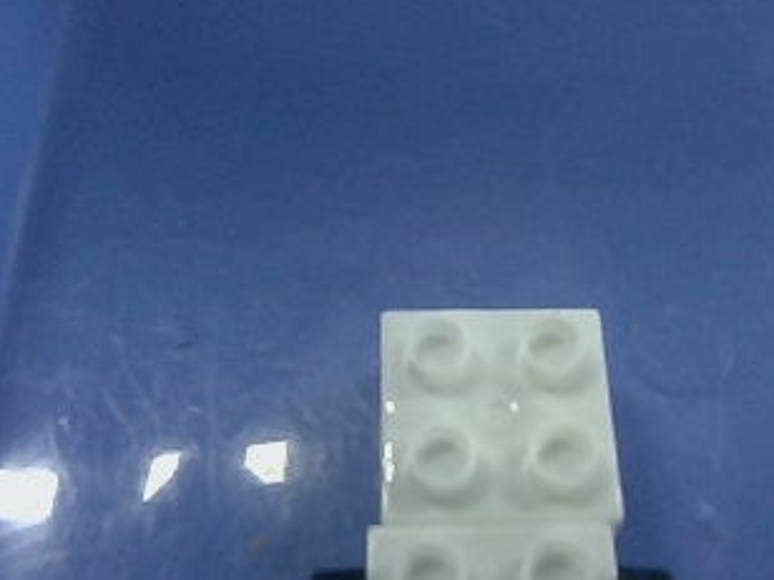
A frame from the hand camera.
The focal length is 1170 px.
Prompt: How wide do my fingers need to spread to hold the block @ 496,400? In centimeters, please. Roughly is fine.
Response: approximately 3 centimeters

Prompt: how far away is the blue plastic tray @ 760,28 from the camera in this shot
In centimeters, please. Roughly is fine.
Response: approximately 23 centimeters

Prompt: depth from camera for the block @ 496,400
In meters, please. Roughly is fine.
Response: approximately 0.16 meters

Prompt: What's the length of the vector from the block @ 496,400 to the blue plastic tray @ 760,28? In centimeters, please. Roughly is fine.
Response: approximately 11 centimeters

